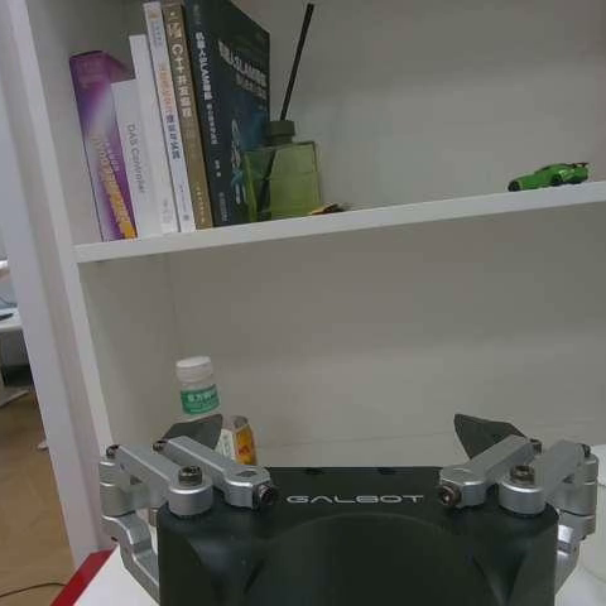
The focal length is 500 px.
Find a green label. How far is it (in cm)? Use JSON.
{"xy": [201, 400], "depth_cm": 55.0}
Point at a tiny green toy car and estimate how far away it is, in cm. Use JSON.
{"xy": [554, 176], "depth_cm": 50.4}
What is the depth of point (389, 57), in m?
0.673
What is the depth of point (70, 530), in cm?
85.4
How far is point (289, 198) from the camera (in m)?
0.600
